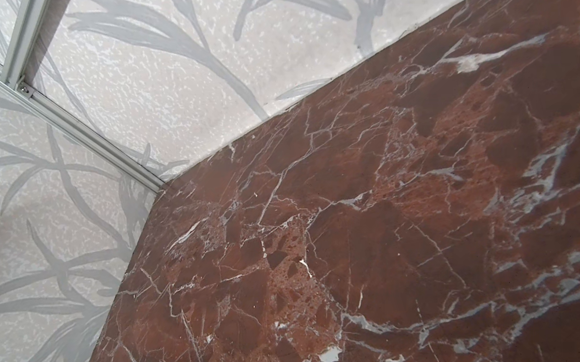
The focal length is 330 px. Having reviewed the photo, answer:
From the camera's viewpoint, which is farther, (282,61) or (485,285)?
(282,61)

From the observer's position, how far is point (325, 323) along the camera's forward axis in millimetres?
301

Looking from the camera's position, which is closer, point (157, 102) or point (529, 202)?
point (529, 202)

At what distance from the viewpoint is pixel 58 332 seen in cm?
57.7

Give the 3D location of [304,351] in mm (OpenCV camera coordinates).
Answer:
(12, 148, 296)

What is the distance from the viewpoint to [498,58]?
35.3 centimetres

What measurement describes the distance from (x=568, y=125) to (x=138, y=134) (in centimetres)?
71.0

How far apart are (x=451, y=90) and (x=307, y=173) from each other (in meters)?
0.167

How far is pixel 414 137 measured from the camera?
36.1 centimetres

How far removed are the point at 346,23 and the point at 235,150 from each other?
10.16 inches

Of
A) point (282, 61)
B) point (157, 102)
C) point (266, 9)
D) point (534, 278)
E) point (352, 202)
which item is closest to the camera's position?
point (534, 278)

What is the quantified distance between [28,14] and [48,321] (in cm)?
54.1

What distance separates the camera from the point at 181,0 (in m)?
0.498

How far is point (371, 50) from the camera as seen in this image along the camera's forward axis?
0.519 m

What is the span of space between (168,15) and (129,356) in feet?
1.706

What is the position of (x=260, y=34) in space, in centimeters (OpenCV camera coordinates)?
(-5.2, -20.9, 52.9)

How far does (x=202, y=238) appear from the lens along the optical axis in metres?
0.522

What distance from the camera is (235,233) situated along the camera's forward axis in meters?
0.468

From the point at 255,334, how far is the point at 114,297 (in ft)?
1.704

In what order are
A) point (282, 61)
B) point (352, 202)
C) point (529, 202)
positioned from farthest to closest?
point (282, 61) > point (352, 202) > point (529, 202)

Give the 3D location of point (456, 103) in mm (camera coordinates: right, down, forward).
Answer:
(150, -65, 353)

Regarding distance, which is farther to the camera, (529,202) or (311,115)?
(311,115)

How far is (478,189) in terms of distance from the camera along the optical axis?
29.0 centimetres
